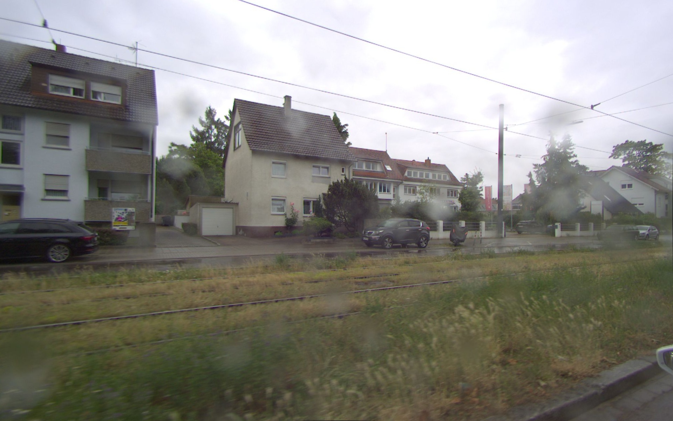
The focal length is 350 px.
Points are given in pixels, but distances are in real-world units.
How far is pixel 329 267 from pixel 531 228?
3635 centimetres

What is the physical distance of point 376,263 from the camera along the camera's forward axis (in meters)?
11.6

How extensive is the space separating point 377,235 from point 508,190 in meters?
34.3

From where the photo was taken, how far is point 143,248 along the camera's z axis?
17.0 m

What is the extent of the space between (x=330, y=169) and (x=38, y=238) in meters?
19.3

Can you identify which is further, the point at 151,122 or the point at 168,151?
the point at 168,151

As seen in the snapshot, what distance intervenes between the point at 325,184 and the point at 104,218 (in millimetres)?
14849

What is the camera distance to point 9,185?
18209 mm

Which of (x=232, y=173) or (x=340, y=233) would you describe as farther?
(x=232, y=173)

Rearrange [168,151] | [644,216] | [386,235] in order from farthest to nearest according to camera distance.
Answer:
[168,151], [644,216], [386,235]

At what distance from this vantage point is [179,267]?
365 inches

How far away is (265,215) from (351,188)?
715cm

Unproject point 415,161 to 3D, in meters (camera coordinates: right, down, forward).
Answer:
(14.17, -9.12, 63.98)

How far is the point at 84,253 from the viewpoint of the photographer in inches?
532

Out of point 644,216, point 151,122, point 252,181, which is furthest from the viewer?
point 644,216

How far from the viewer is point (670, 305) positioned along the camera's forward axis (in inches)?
189

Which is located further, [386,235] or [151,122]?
[151,122]

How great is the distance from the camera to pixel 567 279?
6116 millimetres

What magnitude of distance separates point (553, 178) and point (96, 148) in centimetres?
4076

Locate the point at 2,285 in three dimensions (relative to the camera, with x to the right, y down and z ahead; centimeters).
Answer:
(-726, 149, 745)

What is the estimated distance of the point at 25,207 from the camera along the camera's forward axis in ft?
60.3

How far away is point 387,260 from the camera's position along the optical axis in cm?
1241

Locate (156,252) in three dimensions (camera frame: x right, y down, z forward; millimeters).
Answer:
(-7503, 1567, 14189)
